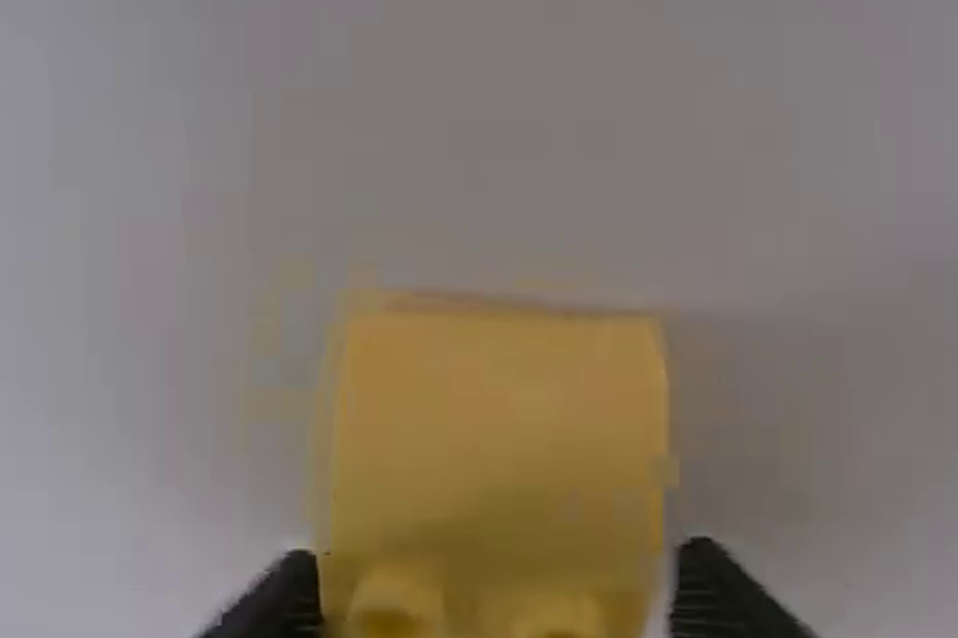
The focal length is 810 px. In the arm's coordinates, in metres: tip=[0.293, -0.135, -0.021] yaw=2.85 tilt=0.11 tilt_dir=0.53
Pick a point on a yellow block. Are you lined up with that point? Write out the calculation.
Yellow block: at (499, 435)
Going straight down, the gripper lands at: (502, 591)
Gap right in the picture ≈ 0.000 m
Gap up in the picture ≈ 0.027 m
Picture right, in the arm's axes = (cos(yaw), sin(yaw)) = (cos(2.85), sin(2.85)) = (-0.958, 0.287)
Picture up, in the arm's axes = (-sin(yaw), cos(yaw)) = (-0.287, -0.958)
Move = gap right · picture right + gap up · picture up = 0.000 · (-0.958, 0.287) + 0.027 · (-0.287, -0.958) = (-0.008, -0.026) m
New position = tip + move = (0.293, -0.135) + (-0.008, -0.026) = (0.285, -0.161) m
Distance to move = √((-0.008)² + (-0.026)²) = 0.027 m
Lined up (within 0.02 m)? 0.027 ≥ 0.02, so no
